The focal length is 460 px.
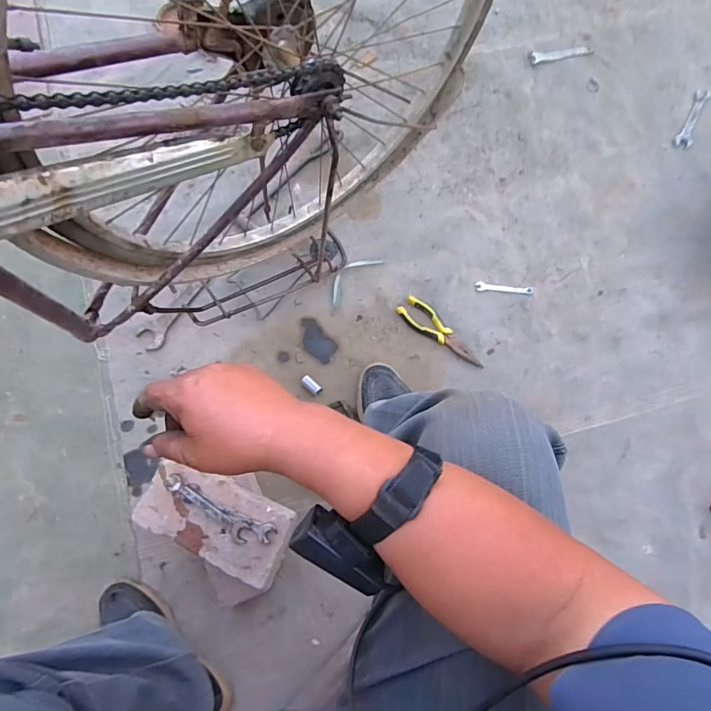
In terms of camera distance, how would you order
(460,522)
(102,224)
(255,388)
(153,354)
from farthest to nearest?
(153,354) → (102,224) → (255,388) → (460,522)

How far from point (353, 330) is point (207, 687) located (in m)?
0.622

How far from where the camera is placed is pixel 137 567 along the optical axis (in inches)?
31.17

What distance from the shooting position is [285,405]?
1.090 ft

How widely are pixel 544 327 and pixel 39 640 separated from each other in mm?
1040

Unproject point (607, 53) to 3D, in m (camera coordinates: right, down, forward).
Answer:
(0.561, -0.672, 1.030)

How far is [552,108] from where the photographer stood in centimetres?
100.0

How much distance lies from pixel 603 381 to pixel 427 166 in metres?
0.552

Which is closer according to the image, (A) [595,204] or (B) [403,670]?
(B) [403,670]

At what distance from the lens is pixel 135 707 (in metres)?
0.541

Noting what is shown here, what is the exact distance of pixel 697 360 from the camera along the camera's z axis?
85.1cm

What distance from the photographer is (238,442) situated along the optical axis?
32.1cm

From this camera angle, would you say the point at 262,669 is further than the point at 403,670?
Yes

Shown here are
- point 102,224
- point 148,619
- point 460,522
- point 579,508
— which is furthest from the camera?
point 579,508

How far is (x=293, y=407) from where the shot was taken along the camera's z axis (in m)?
0.331

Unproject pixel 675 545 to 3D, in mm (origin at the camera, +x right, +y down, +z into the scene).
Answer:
(539, 319, 774)

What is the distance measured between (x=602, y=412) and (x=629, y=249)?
0.340 metres

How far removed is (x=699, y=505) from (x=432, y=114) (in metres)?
0.806

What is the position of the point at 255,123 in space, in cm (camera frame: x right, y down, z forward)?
(-10.3, -23.9, 47.5)

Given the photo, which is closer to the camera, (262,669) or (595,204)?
(262,669)

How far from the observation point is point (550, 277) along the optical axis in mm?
902

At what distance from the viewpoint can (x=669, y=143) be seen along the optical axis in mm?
985

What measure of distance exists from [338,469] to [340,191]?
2.016ft
